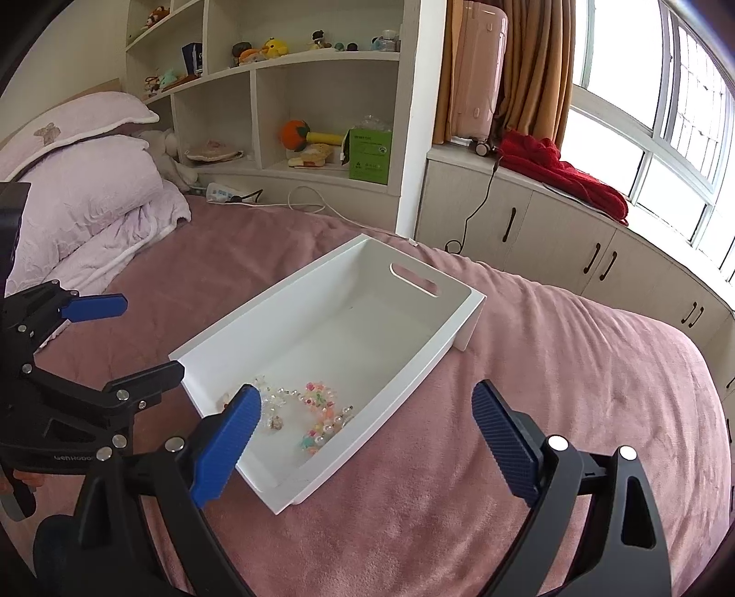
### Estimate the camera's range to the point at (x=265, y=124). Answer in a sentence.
The camera is separated from the point at (x=265, y=124) by 57.7 centimetres.

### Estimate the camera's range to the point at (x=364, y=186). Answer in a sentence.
The camera is separated from the point at (x=364, y=186) by 58.7 centimetres.

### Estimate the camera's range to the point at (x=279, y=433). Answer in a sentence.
The camera is separated from the point at (x=279, y=433) by 27.7 centimetres.

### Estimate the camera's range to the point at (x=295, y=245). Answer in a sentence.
The camera is separated from the point at (x=295, y=245) by 50.3 centimetres.

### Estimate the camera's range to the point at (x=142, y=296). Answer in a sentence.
The camera is separated from the point at (x=142, y=296) by 40.3 centimetres.

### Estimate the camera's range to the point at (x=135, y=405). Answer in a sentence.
The camera is separated from the point at (x=135, y=405) by 9.8 centimetres.

